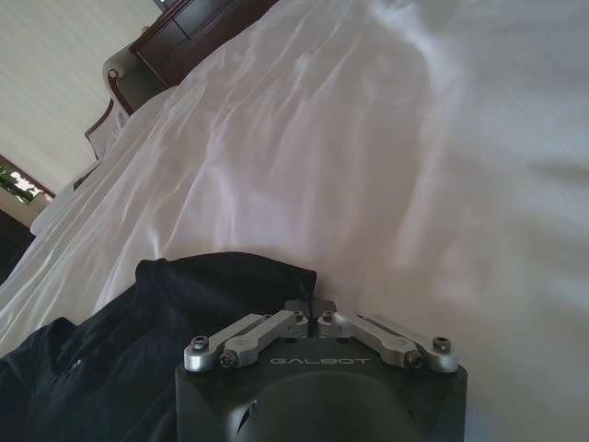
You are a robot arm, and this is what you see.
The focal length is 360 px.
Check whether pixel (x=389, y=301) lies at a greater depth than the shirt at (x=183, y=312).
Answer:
No.
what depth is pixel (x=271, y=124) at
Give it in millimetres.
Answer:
380 mm.
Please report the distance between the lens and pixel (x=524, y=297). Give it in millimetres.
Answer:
Around 131 mm.
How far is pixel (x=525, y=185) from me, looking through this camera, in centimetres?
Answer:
Estimated at 16.4 cm.
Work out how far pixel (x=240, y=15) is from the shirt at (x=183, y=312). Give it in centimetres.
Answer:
That's roughly 260.5 cm.
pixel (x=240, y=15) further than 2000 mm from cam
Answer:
Yes.
